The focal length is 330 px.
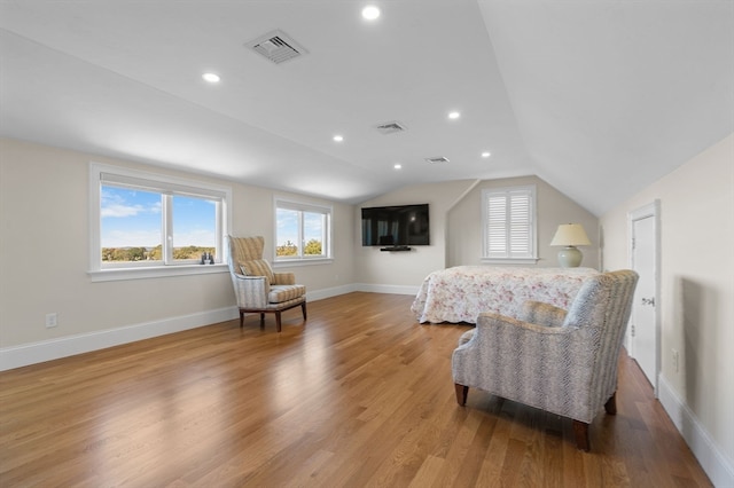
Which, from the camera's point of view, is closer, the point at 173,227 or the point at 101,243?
the point at 101,243

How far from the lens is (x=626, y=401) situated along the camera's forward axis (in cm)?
236

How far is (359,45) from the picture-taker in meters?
2.25

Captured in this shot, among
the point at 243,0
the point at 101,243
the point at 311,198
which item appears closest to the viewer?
the point at 243,0

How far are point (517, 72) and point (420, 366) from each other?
2.52 metres

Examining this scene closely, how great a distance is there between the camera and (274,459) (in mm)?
1727

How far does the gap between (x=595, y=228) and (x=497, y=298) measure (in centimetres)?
320

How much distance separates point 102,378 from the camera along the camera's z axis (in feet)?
9.29

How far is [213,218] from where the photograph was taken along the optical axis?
505 cm

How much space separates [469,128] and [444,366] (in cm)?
267

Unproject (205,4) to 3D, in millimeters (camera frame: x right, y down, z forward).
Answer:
(-880, -1312, 1827)

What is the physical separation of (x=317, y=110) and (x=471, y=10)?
1804 millimetres

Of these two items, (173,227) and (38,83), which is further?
(173,227)

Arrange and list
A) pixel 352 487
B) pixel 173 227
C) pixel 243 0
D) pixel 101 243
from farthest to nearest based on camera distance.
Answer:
1. pixel 173 227
2. pixel 101 243
3. pixel 243 0
4. pixel 352 487

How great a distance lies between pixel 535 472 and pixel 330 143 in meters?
3.96

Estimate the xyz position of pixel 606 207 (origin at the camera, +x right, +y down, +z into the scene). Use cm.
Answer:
(335, -51, 468)

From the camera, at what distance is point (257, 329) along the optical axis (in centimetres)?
451

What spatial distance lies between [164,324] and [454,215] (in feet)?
18.7

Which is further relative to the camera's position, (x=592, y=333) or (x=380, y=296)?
(x=380, y=296)

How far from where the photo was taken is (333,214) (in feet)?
24.8

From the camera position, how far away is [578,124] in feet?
8.18

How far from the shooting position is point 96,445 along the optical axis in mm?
1870

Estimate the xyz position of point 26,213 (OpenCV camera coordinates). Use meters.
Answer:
(-3.23, -0.29, 3.18)
